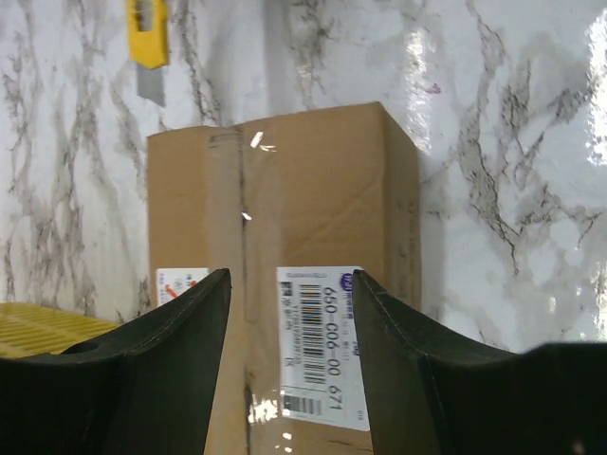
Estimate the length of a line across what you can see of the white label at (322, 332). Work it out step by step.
Actual size ≈ 7.4 cm
Edge pixels: (320, 267), (325, 423)
Size in pixels = √((325 - 320)² + (423 - 267)²) = 156 px
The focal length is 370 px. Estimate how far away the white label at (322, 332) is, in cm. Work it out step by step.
Depth = focal length × actual size / size in pixels = 370 × 7.4 / 156 = 17.6 cm
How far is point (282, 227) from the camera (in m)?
0.183
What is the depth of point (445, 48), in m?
0.236
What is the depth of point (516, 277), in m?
0.222
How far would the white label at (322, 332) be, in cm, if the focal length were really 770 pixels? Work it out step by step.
Depth = focal length × actual size / size in pixels = 770 × 7.4 / 156 = 36.5 cm
